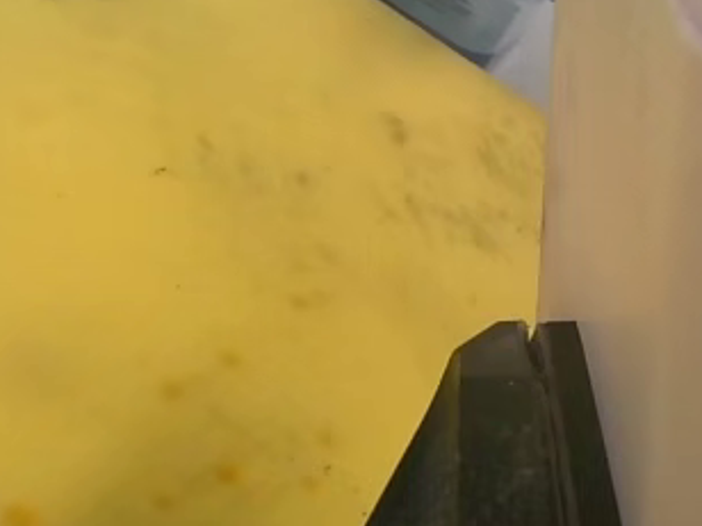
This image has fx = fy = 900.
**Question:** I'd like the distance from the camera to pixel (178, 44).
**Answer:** 0.324 m

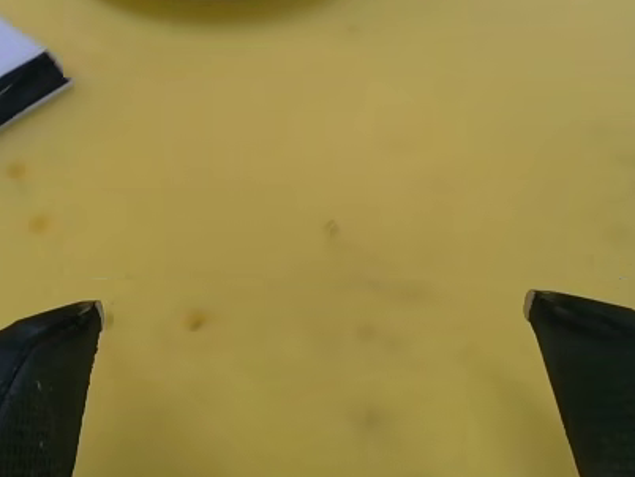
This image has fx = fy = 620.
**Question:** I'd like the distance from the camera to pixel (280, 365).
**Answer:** 0.130 m

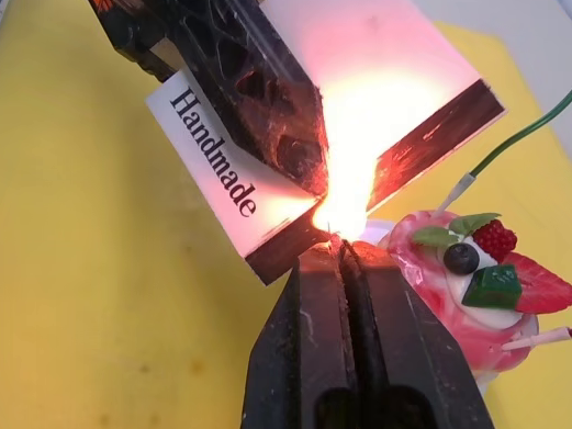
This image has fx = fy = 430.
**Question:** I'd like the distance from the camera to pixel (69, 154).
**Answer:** 0.233 m

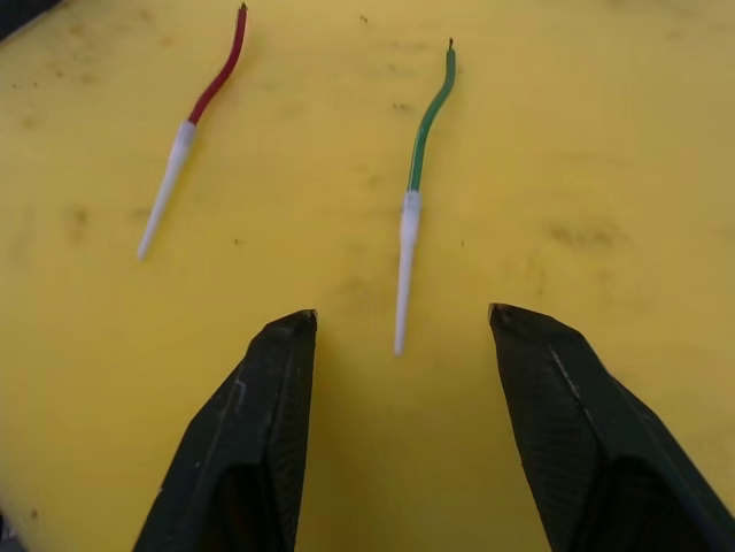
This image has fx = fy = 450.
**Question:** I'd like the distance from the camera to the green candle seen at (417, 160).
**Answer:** 0.129 m

